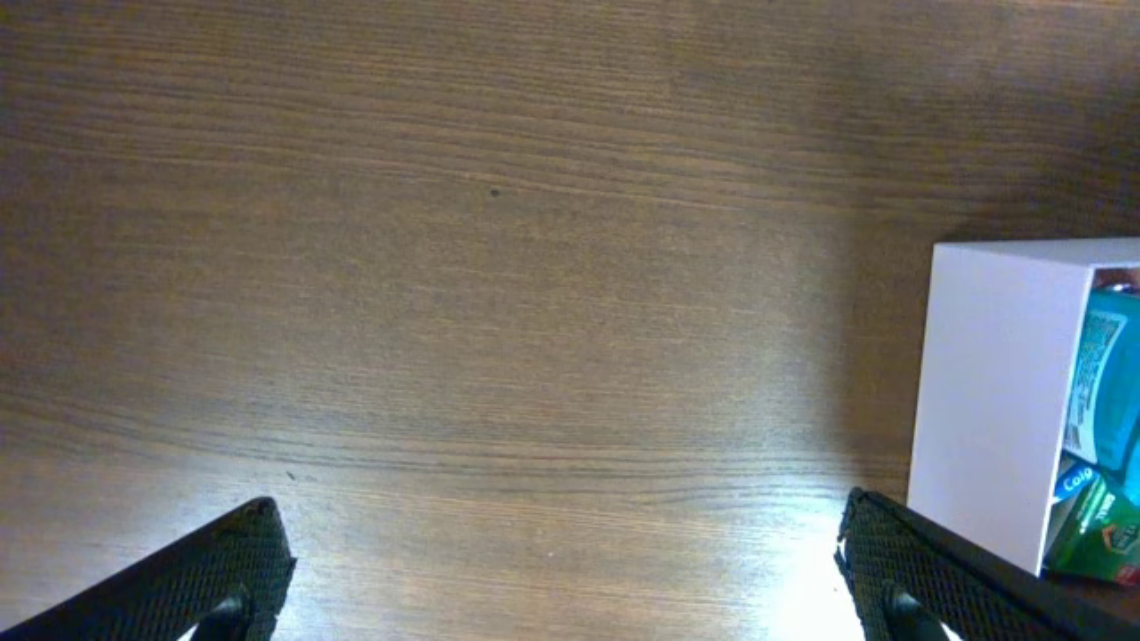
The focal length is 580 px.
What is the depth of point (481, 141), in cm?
29.0
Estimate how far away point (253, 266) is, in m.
0.31
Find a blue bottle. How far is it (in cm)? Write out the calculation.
Pixel: (1101, 430)
Edges: (1101, 291), (1101, 472)
Size in the image = 472 - 291 = 181 px
True size: about 6.8 cm
Depth = focal length * true size / size in the image = 580 * 6.8 / 181 = 21.8 cm
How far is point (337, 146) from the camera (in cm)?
29.2
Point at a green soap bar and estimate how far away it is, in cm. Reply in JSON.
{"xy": [1094, 551], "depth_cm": 30.1}
